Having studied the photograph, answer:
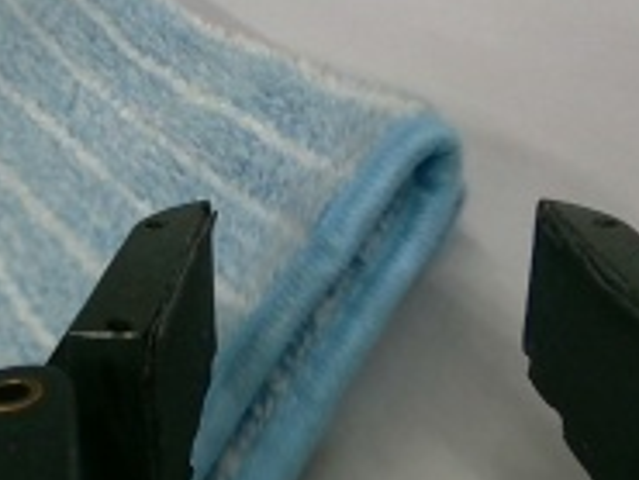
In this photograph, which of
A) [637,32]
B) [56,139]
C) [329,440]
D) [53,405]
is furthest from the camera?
[56,139]

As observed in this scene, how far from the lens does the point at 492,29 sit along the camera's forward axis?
6.90 inches

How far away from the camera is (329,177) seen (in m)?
0.153

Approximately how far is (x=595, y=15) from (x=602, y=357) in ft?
0.374

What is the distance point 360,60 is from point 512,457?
0.098 metres

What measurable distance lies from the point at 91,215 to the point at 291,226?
52mm

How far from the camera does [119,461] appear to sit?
70 millimetres

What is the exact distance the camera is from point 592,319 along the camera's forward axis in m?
0.084

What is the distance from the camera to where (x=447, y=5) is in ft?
0.600

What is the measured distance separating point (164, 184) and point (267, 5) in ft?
0.202

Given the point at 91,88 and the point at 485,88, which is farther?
the point at 91,88

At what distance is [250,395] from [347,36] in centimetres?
10.0

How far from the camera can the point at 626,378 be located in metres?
0.077

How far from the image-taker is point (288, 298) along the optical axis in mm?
132

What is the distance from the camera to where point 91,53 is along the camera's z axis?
19.7cm

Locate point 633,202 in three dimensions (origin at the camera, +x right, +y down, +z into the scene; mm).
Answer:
(60, -7, 145)

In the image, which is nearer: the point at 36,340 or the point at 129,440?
the point at 129,440

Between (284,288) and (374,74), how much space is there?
6.7 cm

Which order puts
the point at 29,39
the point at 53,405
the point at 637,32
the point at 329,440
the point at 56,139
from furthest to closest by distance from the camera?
the point at 29,39 > the point at 56,139 > the point at 637,32 > the point at 329,440 > the point at 53,405

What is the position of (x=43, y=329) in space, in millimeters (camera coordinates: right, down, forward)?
(-57, 18, 155)

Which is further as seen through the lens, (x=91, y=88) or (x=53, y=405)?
(x=91, y=88)

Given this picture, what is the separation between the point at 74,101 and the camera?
0.190m

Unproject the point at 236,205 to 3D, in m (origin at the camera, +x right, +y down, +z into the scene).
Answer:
(-0.018, -0.007, 0.159)
